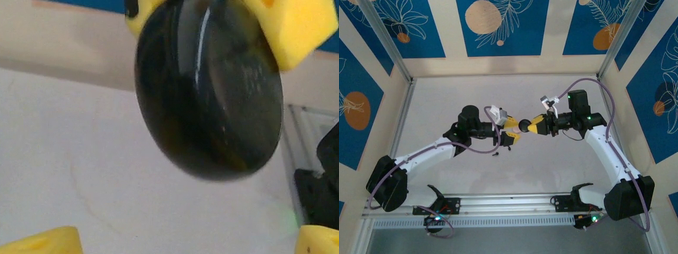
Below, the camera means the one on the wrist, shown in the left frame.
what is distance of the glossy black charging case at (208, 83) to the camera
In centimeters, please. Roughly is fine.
I'd estimate 7 centimeters.
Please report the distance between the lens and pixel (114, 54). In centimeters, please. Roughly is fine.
Estimated at 68 centimeters.
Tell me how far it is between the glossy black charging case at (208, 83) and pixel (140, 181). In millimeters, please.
It comes to 412 millimeters.
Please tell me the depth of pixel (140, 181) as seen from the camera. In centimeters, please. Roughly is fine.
Estimated at 47 centimeters.
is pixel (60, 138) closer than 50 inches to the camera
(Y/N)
Y
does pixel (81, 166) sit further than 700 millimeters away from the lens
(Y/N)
N
